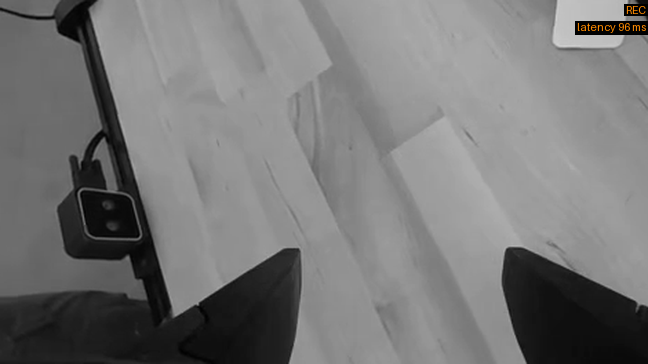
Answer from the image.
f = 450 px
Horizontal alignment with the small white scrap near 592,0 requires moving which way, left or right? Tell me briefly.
From what I can see, right.
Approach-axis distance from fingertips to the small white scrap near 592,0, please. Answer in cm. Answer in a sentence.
I'd say 16.9 centimetres.
